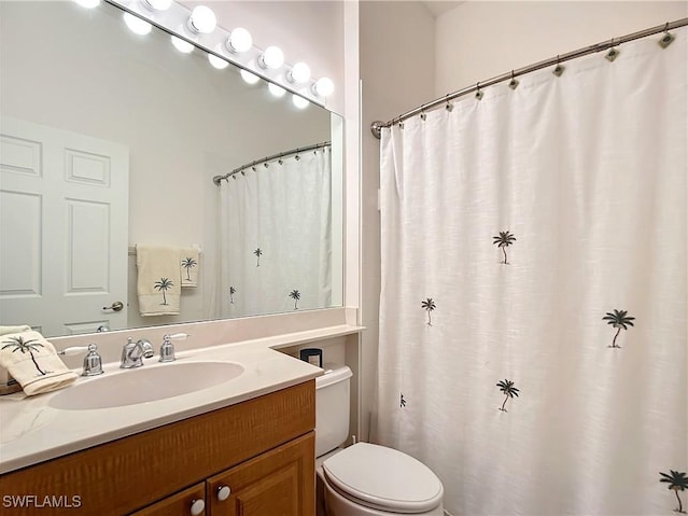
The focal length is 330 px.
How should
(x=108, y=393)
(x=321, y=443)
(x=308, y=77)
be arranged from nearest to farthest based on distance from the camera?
(x=108, y=393), (x=321, y=443), (x=308, y=77)

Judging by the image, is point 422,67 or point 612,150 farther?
point 422,67

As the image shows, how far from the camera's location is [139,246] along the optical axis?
3.59 feet

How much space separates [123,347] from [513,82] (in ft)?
5.30

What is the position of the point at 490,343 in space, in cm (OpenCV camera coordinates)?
(58, 33, 129)

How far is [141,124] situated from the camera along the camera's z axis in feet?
3.63

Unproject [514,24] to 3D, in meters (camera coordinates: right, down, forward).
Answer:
(0.97, -1.33, 1.87)

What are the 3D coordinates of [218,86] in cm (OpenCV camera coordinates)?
(-51, -69, 131)

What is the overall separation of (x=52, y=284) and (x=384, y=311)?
49.4 inches

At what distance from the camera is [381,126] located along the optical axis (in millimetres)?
1675

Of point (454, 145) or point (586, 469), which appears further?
point (454, 145)

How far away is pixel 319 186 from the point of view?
170 cm

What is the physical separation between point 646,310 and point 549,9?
5.47 ft

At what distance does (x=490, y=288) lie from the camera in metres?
1.28

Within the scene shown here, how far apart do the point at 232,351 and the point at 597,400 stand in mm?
1223

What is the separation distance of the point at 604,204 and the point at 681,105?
0.32 meters

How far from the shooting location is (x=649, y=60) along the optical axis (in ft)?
3.25

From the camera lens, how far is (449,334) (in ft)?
4.62

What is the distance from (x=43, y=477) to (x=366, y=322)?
50.4 inches

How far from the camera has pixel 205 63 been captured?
1.27m

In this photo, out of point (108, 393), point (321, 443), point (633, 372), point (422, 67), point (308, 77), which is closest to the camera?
point (108, 393)

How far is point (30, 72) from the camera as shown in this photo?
0.91 metres

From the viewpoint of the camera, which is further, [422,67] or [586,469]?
[422,67]
